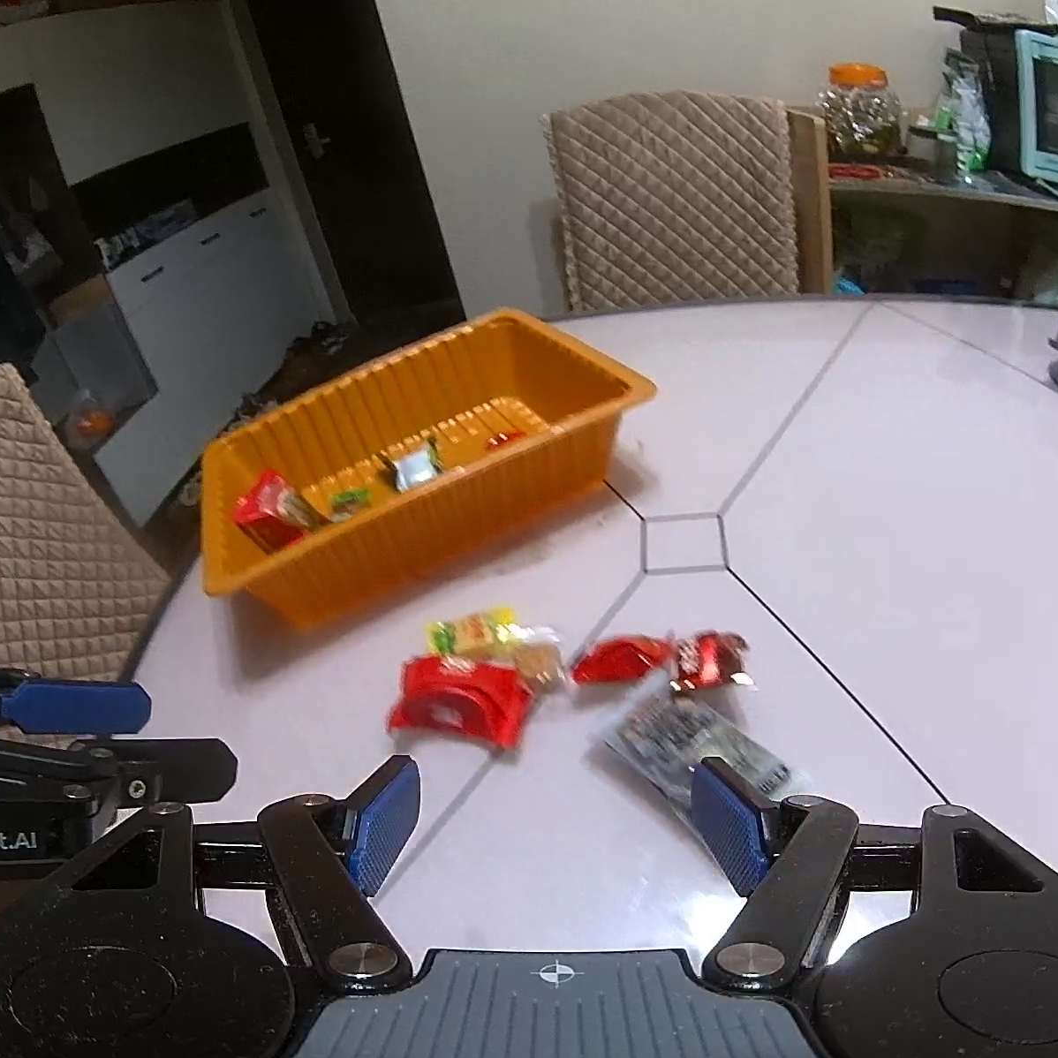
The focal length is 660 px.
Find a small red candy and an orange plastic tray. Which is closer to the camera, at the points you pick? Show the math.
Small red candy: at (618, 660), depth ≈ 29.2 cm
Orange plastic tray: at (476, 381), depth ≈ 50.8 cm
Compare the depths: 29.2 < 50.8
Closer to the camera: small red candy
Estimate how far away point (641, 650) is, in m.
0.292
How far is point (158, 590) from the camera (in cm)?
95.8
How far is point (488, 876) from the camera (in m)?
0.253
